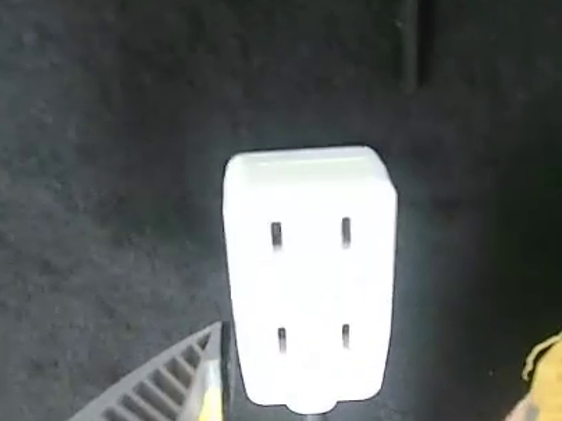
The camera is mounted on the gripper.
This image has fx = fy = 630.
Roughly how far is the white outlet socket at (x=310, y=281) from the spot at pixel (x=380, y=27) in the actual scene?
A. 1 in
B. 2 in
B
Roughly how far is the spot at pixel (x=203, y=325) from the spot at pixel (x=500, y=289) in the actual scene?
A. 2 in
B. 1 in
C. 3 in
D. 4 in
C
Roughly how far is the spot at pixel (x=516, y=167) from the spot at pixel (x=180, y=405) in the actual scene?
A. 3 in
B. 2 in
C. 7 in
A
Roughly how far is the spot at pixel (x=143, y=27) from the spot at pixel (x=418, y=64) in the actual scene?
A. 2 in
B. 1 in
A
Could you estimate how far the white outlet socket at (x=310, y=281) is from the camera?
A. 10 in
B. 2 in
C. 5 in
D. 22 in
C
